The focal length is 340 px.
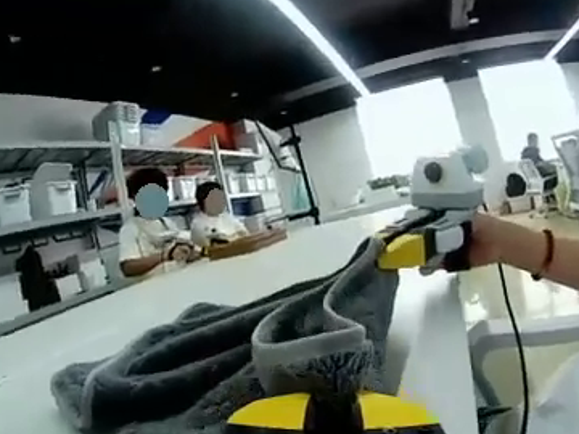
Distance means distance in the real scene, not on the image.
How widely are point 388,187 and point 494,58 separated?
11.548 feet

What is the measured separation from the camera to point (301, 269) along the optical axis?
2.320ft

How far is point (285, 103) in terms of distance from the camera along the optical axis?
18.546 feet

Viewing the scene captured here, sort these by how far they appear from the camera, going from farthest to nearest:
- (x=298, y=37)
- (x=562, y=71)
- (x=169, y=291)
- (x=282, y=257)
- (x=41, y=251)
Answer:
1. (x=562, y=71)
2. (x=298, y=37)
3. (x=41, y=251)
4. (x=282, y=257)
5. (x=169, y=291)

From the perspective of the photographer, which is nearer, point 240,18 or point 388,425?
point 388,425

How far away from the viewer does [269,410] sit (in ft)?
0.305

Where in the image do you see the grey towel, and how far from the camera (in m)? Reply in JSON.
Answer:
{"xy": [211, 372], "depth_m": 0.208}

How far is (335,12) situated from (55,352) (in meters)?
3.830

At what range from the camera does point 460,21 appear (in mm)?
3610

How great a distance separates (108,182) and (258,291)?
304.8cm

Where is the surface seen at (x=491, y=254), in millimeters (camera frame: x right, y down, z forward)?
(239, 42, 352)

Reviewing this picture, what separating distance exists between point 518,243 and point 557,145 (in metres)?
2.132

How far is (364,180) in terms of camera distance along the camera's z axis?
5883 millimetres

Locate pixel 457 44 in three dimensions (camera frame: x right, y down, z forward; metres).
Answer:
(2.487, -2.742, 4.303)

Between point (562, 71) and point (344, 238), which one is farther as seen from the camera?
point (562, 71)

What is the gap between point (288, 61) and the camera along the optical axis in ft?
13.672

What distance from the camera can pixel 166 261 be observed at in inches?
65.79

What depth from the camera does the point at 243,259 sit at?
46.54 inches
